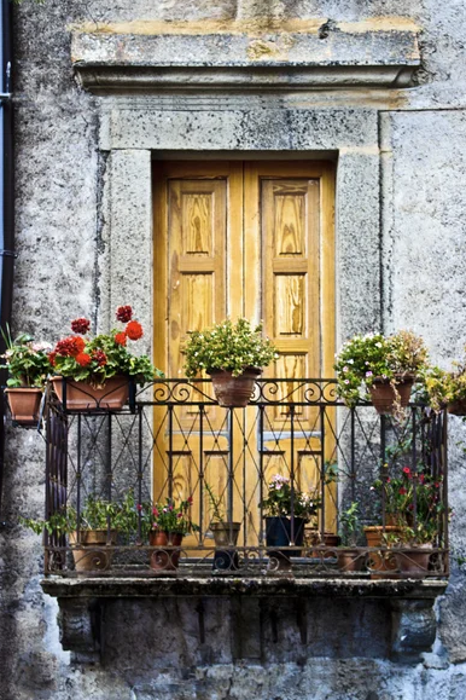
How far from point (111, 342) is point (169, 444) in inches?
32.6

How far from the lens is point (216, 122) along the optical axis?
10724 mm

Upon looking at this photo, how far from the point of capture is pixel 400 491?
10.0 m

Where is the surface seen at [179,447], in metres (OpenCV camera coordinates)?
(-0.31, 0.57, 10.69)

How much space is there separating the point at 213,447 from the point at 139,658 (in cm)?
130

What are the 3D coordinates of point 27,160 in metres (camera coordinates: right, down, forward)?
(-1.19, -1.10, 10.72)

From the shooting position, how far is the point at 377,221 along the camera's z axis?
10.6m

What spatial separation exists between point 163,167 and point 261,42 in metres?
0.93

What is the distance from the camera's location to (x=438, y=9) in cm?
1084

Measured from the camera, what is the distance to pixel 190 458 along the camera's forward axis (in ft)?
35.0

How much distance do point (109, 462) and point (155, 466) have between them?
0.37 meters

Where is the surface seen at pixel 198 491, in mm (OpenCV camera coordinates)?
(-198, 814, 10642)

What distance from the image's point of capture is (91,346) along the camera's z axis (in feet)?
32.0

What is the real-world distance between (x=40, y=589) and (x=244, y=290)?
2105mm

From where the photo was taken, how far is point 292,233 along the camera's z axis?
10.9m

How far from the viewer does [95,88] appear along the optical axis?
10.8m

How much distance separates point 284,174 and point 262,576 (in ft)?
8.31

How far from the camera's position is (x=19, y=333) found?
10553 millimetres
